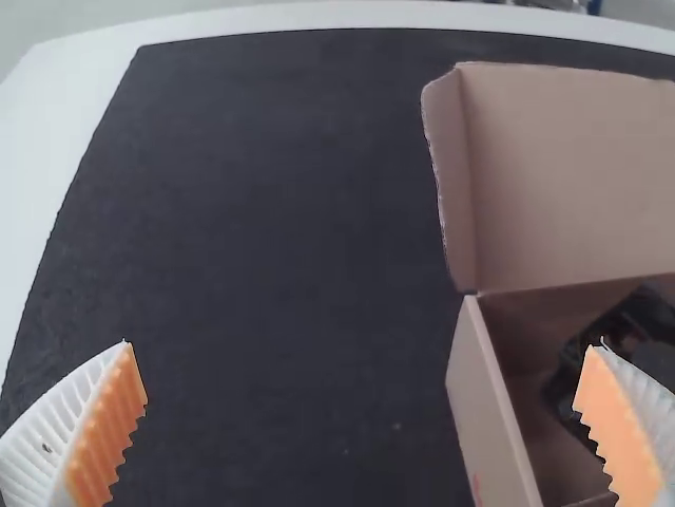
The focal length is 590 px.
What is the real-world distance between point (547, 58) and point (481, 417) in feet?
1.923

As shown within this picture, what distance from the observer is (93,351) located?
37.0 cm

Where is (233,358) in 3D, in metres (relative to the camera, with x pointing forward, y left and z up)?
(0.373, 0.086, -0.062)

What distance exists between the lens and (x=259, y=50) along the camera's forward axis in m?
0.696

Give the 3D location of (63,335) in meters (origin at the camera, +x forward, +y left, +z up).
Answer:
(0.377, 0.223, -0.053)

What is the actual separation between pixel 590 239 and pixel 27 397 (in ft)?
1.261

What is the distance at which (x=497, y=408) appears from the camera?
260 millimetres

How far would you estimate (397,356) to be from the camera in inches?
14.89

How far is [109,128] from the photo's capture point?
1.875 feet

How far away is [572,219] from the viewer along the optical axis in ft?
1.021

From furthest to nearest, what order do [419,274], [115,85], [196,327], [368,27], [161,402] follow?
[368,27], [115,85], [419,274], [196,327], [161,402]

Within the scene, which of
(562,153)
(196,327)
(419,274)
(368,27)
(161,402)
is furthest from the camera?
(368,27)

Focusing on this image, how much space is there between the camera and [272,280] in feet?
1.384

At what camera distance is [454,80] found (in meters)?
0.292

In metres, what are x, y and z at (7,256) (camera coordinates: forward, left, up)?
(0.434, 0.323, 0.007)

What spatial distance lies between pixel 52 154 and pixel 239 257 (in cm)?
29.1

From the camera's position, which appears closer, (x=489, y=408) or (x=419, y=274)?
(x=489, y=408)

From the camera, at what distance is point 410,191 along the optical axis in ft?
1.629

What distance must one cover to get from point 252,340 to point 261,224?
0.115 metres

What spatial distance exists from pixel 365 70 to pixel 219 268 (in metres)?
0.342

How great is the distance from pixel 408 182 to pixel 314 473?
0.277 m

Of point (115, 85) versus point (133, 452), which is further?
point (115, 85)

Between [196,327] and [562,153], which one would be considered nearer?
[562,153]
